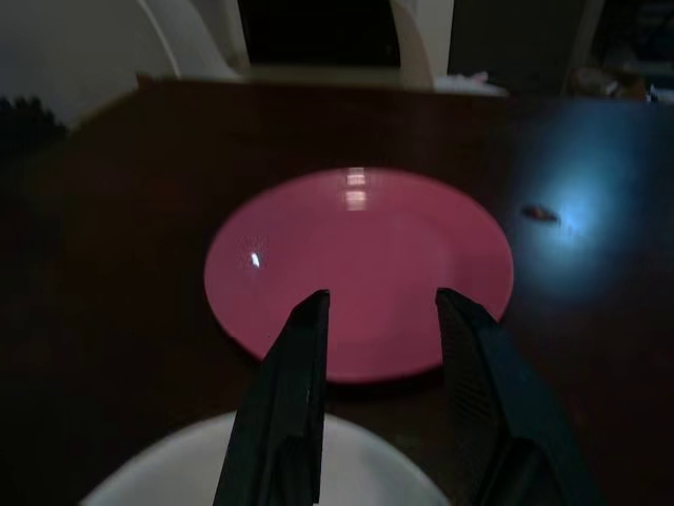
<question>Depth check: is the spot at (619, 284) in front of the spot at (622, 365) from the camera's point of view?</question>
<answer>nope</answer>
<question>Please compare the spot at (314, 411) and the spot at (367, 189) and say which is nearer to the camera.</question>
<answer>the spot at (314, 411)</answer>
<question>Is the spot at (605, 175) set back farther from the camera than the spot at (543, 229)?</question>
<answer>yep</answer>
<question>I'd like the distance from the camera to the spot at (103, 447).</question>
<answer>approximately 0.213 m</answer>
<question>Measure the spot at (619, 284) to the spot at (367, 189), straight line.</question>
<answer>approximately 0.190 m</answer>
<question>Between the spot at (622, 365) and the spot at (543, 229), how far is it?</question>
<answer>approximately 0.120 m</answer>
